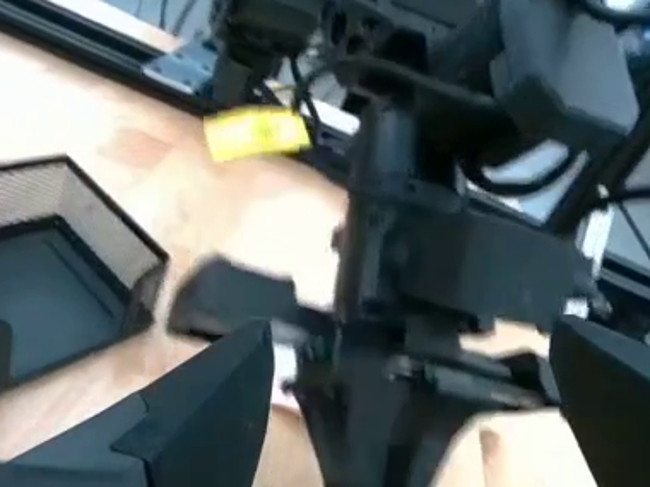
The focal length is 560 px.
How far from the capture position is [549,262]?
183 millimetres

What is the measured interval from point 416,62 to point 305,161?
1.054ft

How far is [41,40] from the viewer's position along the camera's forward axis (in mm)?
531

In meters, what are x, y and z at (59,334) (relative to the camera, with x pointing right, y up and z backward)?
(-0.139, -0.047, -0.298)

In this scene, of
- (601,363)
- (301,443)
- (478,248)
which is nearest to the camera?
(601,363)

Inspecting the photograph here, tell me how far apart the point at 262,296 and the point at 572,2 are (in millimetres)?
151

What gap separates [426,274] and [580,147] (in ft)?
0.228

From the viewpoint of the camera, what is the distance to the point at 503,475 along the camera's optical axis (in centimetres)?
33.2

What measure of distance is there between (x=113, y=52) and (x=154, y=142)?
0.136 metres

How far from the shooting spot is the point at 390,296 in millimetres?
206

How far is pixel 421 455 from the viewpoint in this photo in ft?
0.691

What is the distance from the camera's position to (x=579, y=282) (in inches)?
7.34

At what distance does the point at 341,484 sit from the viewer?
0.680ft

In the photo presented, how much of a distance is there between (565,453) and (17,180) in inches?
15.04

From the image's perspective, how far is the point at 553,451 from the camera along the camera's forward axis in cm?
36.3

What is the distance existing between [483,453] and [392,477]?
15.3 centimetres

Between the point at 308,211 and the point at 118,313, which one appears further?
the point at 308,211

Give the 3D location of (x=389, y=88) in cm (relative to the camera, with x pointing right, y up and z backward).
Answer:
(2.8, 6.7, -23.7)

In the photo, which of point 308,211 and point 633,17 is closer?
point 633,17

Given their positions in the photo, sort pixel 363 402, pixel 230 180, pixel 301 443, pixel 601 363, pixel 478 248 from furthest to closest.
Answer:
pixel 230 180, pixel 301 443, pixel 363 402, pixel 478 248, pixel 601 363

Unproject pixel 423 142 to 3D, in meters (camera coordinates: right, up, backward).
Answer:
(0.042, 0.043, -0.232)

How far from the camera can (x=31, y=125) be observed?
43.4 cm

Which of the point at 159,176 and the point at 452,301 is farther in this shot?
the point at 159,176
